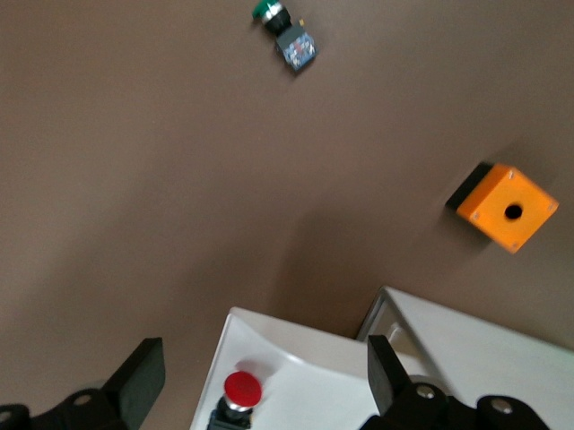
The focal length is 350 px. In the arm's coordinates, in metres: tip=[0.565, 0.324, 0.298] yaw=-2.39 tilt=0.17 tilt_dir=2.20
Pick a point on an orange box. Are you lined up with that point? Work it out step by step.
Orange box: at (505, 205)
Going straight down, the gripper lands at: (283, 196)
Offset right in the picture ~ 0.258 m
Offset up in the picture ~ 0.000 m
Picture right, in the arm's axes = (cos(yaw), sin(yaw)) = (cos(-2.39), sin(-2.39)) = (-0.731, -0.683)
Picture up, in the arm's axes = (-sin(yaw), cos(yaw)) = (0.683, -0.731)
Move = offset right * picture right + offset up * picture up = 0.258 * (-0.731, -0.683) + 0.000 * (0.683, -0.731) = (-0.189, -0.176) m
Goal = tip + move = (0.565, 0.324) + (-0.189, -0.176) = (0.376, 0.148) m
Distance to move = sqrt((-0.189)**2 + (-0.176)**2) = 0.258 m
Lined up (within 0.02 m)? 0.258 >= 0.02, so no
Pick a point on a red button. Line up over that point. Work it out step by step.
Red button: at (242, 387)
Going straight down, the gripper lands at: (283, 196)
Offset right in the picture ~ -0.037 m
Offset up in the picture ~ -0.149 m
Picture right, in the arm's axes = (cos(yaw), sin(yaw)) = (cos(-2.39), sin(-2.39)) = (-0.731, -0.683)
Picture up, in the arm's axes = (-sin(yaw), cos(yaw)) = (0.683, -0.731)
Move = offset right * picture right + offset up * picture up = -0.037 * (-0.731, -0.683) + (-0.149) * (0.683, -0.731) = (-0.075, 0.134) m
Goal = tip + move = (0.565, 0.324) + (-0.075, 0.134) = (0.490, 0.458) m
Distance to move = sqrt((-0.075)**2 + 0.134**2) = 0.154 m
Lined up before the move (within 0.02 m)? 0.154 >= 0.02, so no
